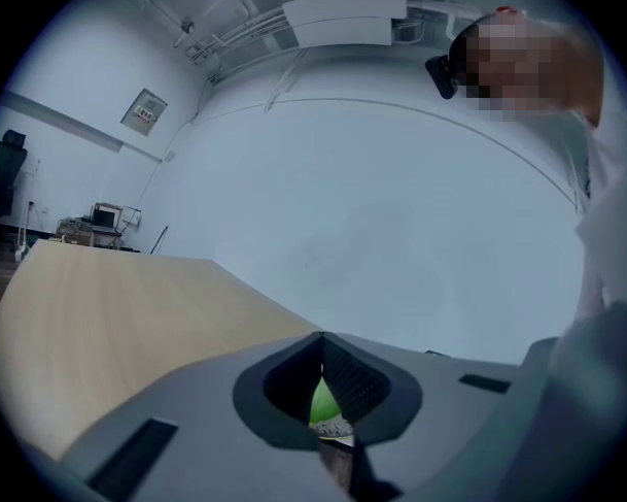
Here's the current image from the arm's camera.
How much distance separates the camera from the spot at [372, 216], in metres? Somewhere near 0.709 metres.
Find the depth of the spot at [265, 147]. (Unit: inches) Its depth is about 39.5 inches.
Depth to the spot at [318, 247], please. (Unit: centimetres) Its depth is about 77.2 centimetres.
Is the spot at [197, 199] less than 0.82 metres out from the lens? No
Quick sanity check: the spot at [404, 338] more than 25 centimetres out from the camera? Yes
